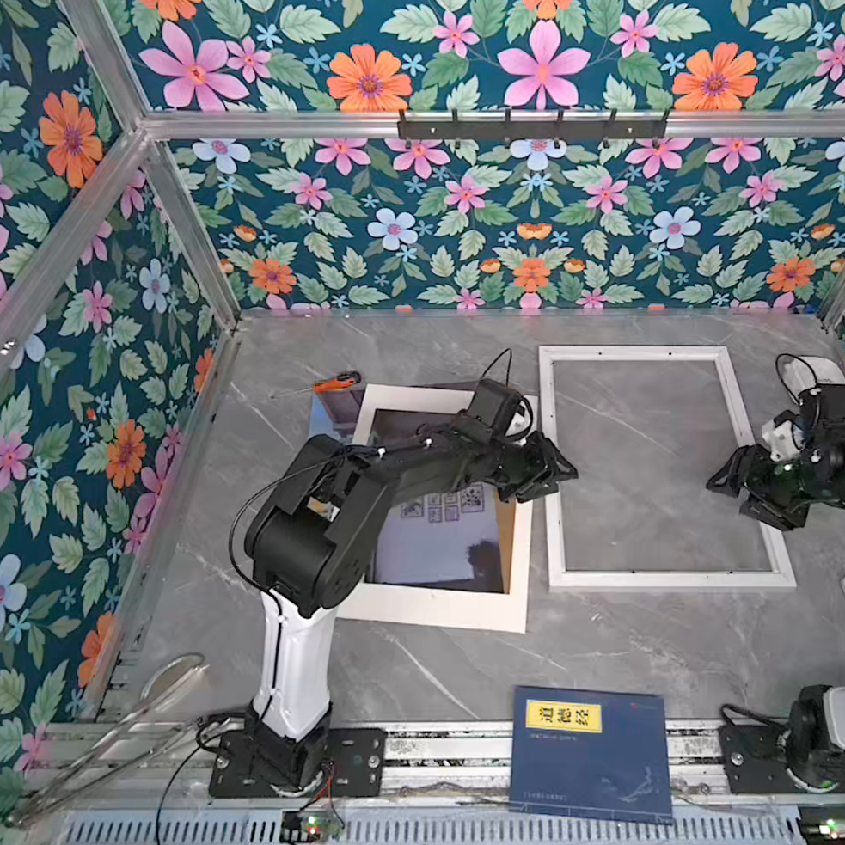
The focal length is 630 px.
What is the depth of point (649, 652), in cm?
83.3
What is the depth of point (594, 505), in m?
0.973
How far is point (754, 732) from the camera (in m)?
0.768
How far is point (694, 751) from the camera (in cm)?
76.1
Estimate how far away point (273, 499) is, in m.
0.549
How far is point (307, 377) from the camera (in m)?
1.134
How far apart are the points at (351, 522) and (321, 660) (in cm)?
19.4
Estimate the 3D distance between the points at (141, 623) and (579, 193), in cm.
93.0
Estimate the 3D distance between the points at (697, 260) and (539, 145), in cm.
39.1
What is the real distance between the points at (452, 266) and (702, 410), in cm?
52.0
